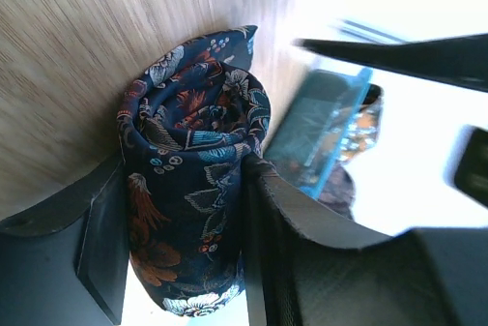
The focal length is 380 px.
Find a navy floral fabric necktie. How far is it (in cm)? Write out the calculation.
Pixel: (194, 115)
Edge pixels: (186, 43), (213, 310)
Span in pixels = √((213 - 186)² + (310 - 43)²) = 268 px
Actual span ≈ 9.9 cm
Depth = focal length × actual span / span in pixels = 380 × 9.9 / 268 = 14.0 cm
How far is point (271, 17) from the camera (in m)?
0.26
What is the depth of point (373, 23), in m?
0.81
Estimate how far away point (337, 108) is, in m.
0.53
